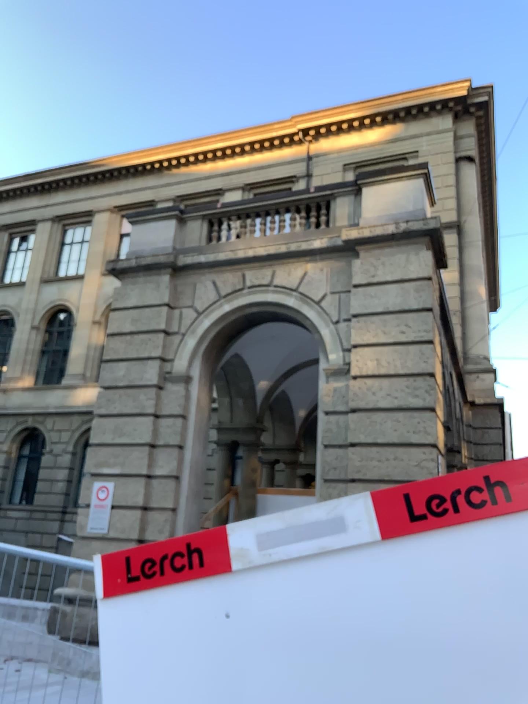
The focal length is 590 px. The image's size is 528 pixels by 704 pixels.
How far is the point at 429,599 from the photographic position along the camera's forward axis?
173cm

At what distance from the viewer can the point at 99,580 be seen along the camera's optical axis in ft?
6.79

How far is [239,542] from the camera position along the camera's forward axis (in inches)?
77.2

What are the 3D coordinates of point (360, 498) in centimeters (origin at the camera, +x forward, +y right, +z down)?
(188, 31, 49)

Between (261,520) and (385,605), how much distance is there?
1.53 ft

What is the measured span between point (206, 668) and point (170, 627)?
18 cm

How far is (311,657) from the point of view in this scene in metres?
1.79

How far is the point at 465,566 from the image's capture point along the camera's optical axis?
5.65 ft

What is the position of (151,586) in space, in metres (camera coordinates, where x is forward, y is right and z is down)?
(2.00, -0.38, 0.82)

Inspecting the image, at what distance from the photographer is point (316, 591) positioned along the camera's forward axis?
1849mm

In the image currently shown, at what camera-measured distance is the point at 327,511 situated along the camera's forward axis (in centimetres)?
189

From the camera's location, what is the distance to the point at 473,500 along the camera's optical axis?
5.76 feet

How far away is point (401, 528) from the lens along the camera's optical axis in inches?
71.2

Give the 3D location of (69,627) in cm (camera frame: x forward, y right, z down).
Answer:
(241, -79, 115)
